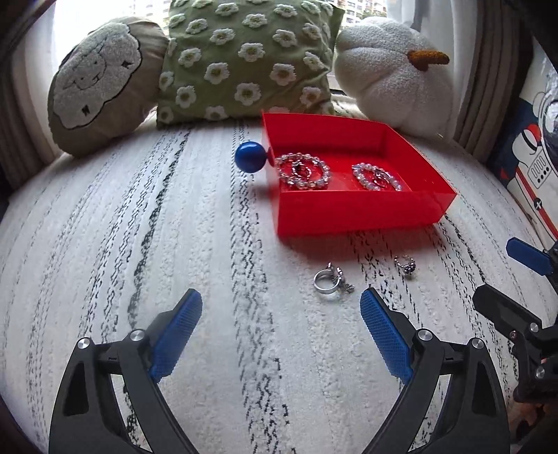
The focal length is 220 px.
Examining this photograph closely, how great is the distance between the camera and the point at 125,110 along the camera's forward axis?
29.5 centimetres

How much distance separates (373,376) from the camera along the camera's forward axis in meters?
0.112

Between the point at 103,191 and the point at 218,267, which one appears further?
the point at 103,191

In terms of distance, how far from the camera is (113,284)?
0.145m

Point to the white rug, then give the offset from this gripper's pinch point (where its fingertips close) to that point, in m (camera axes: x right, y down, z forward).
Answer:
[174,244], offset (-0.093, -0.023, 0.047)

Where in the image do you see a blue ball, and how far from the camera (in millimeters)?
[248, 157], 203 millimeters

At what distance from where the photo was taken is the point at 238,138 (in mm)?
317

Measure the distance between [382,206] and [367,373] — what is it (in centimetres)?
13.4

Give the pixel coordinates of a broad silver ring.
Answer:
[330,276]

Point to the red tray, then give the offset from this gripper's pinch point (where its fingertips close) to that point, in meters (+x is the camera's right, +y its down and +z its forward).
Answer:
(363, 213), offset (0.073, -0.050, 0.042)

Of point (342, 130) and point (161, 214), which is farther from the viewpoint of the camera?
point (342, 130)

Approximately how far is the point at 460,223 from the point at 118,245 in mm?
419

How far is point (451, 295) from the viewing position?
0.495ft

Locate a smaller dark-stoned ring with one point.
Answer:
(405, 264)

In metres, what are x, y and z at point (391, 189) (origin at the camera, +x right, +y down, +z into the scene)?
(0.145, -0.054, 0.243)

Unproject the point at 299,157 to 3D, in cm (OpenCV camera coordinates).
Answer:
(2.8, -9.7, 26.8)

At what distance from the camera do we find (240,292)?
153 mm

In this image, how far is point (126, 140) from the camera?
0.333 metres

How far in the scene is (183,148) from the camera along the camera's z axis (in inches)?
11.51

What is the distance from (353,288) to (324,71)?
0.394 metres

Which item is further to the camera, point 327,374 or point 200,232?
point 200,232

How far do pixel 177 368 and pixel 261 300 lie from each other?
0.079 metres
